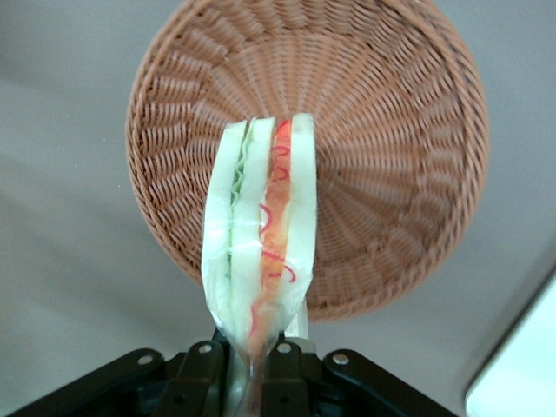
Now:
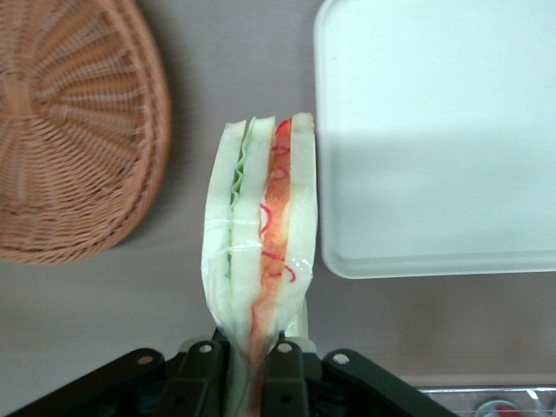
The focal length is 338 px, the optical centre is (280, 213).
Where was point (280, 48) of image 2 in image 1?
[542, 224]
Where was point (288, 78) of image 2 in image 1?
[532, 249]
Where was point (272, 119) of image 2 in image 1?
moved
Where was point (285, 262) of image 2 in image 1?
moved
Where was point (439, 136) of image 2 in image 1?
out of view
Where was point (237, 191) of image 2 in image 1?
moved
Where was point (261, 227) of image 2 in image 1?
moved
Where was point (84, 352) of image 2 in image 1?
hidden
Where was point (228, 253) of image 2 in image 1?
moved
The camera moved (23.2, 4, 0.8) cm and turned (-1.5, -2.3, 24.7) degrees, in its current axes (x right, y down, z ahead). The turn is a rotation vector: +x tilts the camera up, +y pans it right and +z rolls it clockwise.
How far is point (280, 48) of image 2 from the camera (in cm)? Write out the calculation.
Same point in image 1: (542, 224)
Lens distortion: small
Without the rotation = (542, 224) rotated by (1.5, 2.3, -24.7) degrees = (543, 98)
Parallax in x = 543 - 280 = 263 px
Pixels from centre = 543 - 280 = 263 px
Depth = (focal length * move right - pixels from centre * move ahead) / parallax = (338 * 23.2 - 263 * 0.8) / 263 = (7841.6 - 210.4) / 263 = 7631.2 / 263 = 29.0 cm
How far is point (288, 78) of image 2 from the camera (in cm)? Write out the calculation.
Same point in image 1: (532, 249)
Lens distortion: small
Without the rotation = (532, 249) rotated by (1.5, 2.3, -24.7) degrees = (544, 126)
Parallax in x = 544 - 288 = 256 px
Pixels from centre = 544 - 280 = 264 px
Depth = (focal length * move right - pixels from centre * move ahead) / parallax = (338 * 23.2 - 264 * 0.8) / 256 = (7841.6 - 211.2) / 256 = 7630.4 / 256 = 29.8 cm
